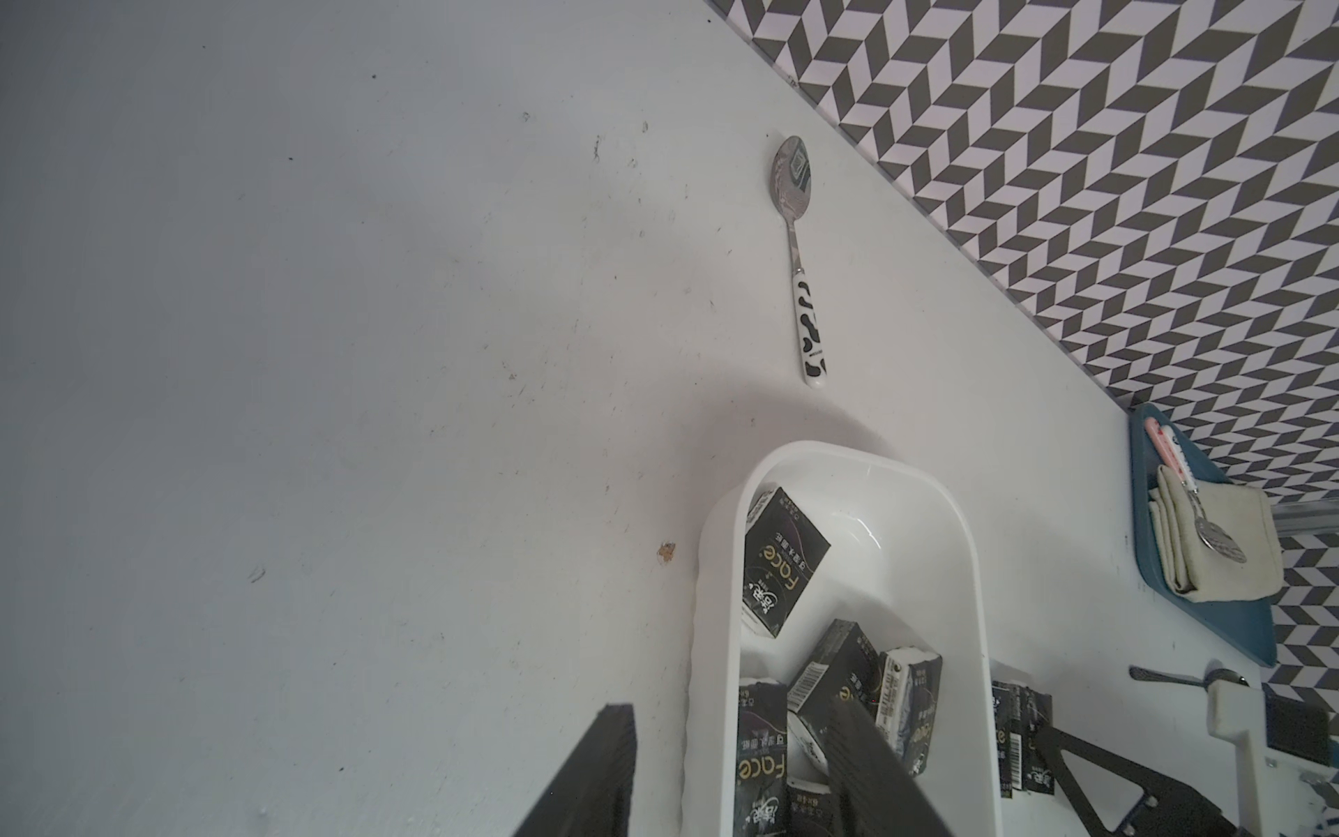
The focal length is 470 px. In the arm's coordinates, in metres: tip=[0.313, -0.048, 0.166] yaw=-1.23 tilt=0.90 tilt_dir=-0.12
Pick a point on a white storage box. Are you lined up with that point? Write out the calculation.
White storage box: pixel (899, 577)
Where the gripper would land if it went straight down: (537, 639)
Error right in the picture: about 0.229 m
Error up in the picture: about 0.029 m
Picture right, in the arm's axes = (cos(yaw), sin(yaw)) = (cos(-1.23), sin(-1.23)) = (0.334, -0.942)
Picture up, in the arm's axes = (-sin(yaw), cos(yaw)) = (0.942, 0.334)
Move = error right * picture right + error up * picture up = 0.229 * (0.334, -0.942) + 0.029 * (0.942, 0.334) = (0.104, -0.206) m
Target = tip + move = (0.313, -0.048) + (0.104, -0.206) = (0.417, -0.254) m
Distance to move = sqrt(0.104^2 + (-0.206)^2) = 0.231 m
Lined up (within 0.02 m)? 0.231 >= 0.02, so no
